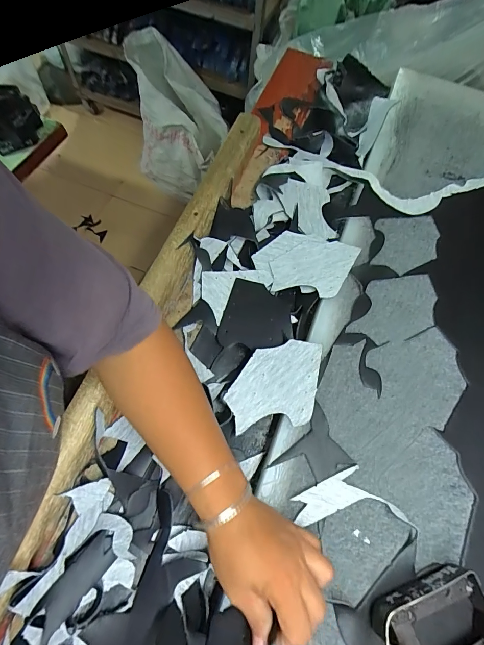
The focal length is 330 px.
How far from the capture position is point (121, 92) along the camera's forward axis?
1572 mm

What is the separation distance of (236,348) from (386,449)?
8.73 inches

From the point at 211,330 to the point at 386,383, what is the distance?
0.781 ft

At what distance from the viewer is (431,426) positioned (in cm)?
40.7

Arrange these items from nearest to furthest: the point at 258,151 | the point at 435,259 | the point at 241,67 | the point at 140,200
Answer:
1. the point at 435,259
2. the point at 258,151
3. the point at 241,67
4. the point at 140,200

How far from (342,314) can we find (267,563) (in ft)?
1.00

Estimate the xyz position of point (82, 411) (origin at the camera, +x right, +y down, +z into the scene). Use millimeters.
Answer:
(-176, 98, 369)

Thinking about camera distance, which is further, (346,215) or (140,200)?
(140,200)

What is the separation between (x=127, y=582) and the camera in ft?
1.13

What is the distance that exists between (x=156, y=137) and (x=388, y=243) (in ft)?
3.70

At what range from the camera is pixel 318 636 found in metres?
0.32

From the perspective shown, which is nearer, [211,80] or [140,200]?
[211,80]

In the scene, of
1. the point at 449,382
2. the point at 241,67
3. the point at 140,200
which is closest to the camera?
the point at 449,382

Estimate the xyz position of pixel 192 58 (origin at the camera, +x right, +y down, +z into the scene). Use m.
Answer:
(-0.204, -1.089, 1.381)

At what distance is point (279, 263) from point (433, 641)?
1.455 ft

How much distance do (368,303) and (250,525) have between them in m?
0.32

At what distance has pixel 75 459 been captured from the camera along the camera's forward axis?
35.9cm

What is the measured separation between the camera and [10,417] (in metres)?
0.21

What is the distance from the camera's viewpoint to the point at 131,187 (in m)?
1.65

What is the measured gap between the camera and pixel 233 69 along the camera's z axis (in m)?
1.32

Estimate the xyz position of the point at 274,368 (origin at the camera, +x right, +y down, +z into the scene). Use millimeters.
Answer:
(42, 58, 421)

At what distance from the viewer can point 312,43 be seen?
699mm

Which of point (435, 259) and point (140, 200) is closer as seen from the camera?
point (435, 259)
